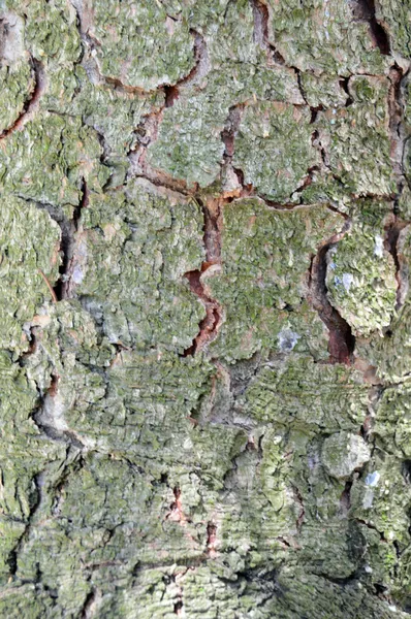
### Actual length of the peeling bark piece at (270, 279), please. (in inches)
2.1

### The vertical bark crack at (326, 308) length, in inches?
1.8

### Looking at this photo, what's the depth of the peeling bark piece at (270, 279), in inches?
15.5

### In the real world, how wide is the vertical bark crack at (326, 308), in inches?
0.3

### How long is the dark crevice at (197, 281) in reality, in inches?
2.2

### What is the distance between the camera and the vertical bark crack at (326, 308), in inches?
15.6

